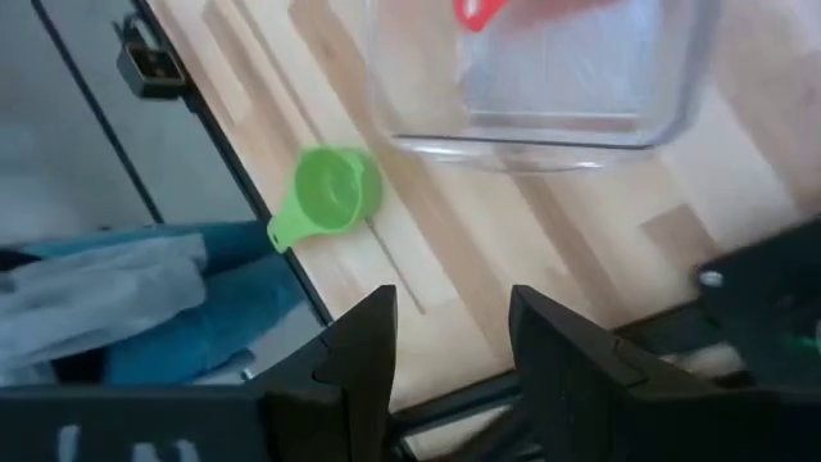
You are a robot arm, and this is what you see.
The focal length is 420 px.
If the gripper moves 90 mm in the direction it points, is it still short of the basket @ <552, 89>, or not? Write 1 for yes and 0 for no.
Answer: 1
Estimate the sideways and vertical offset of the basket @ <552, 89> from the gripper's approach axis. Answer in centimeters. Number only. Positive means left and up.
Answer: [-7.9, 4.8]
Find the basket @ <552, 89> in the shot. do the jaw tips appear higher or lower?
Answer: lower
